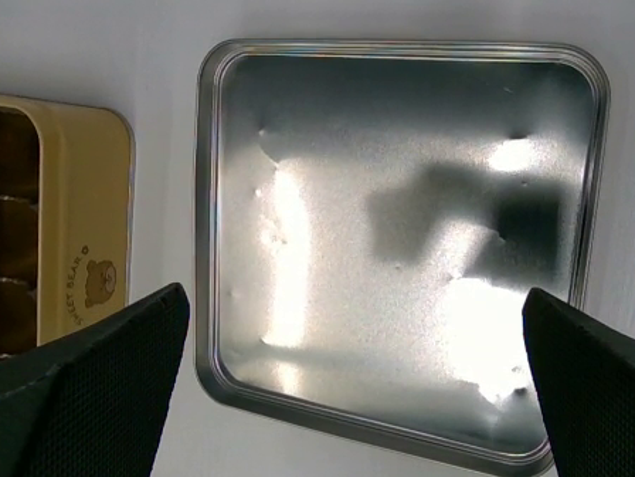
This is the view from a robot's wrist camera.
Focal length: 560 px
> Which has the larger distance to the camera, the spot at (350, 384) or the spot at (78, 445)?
The spot at (350, 384)
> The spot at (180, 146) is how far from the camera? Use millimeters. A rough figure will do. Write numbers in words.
Two hundred ninety-seven millimetres
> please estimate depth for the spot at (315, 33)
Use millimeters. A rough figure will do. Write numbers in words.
Two hundred fifty-six millimetres
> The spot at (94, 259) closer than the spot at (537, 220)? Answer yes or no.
No
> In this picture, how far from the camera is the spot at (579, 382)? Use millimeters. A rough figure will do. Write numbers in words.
One hundred nine millimetres
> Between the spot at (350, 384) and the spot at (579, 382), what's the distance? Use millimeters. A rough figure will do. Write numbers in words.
One hundred seventy-seven millimetres
